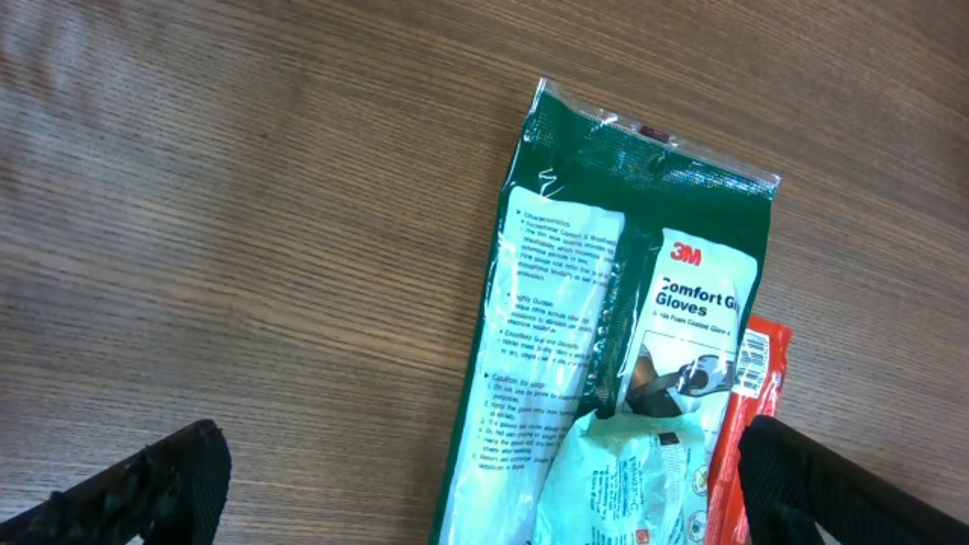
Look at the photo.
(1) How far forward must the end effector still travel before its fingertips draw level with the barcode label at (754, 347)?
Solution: 128 millimetres
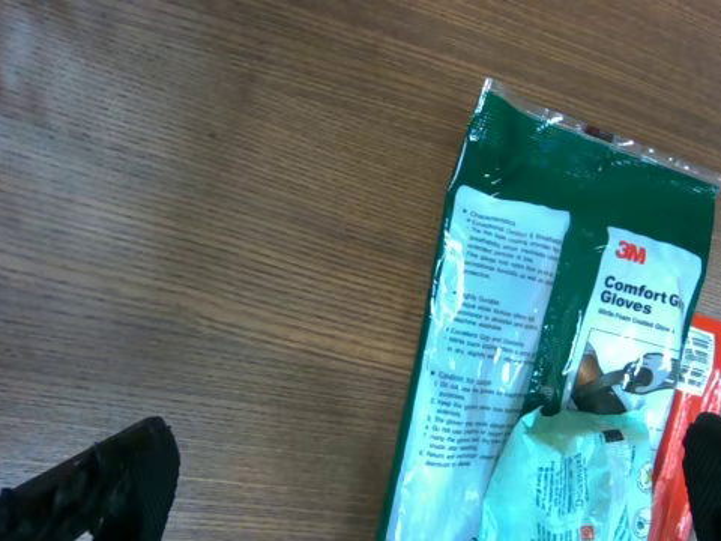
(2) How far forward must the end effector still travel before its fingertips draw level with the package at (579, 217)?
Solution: 131 millimetres
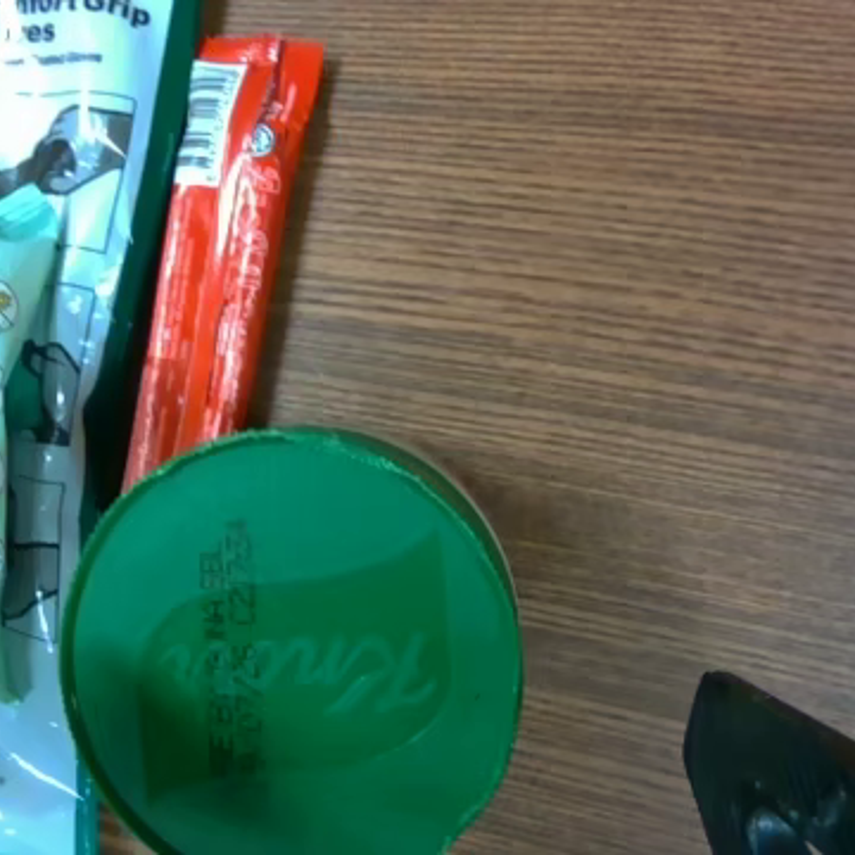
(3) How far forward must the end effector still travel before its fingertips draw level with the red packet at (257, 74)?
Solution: 134 millimetres
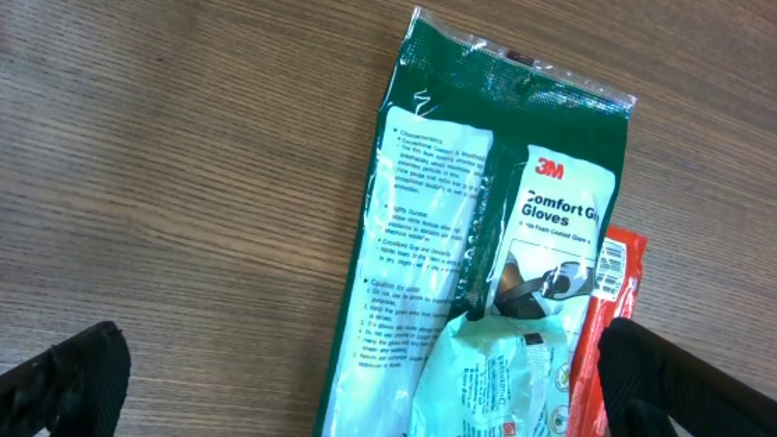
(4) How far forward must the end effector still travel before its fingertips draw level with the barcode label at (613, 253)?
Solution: 128 millimetres
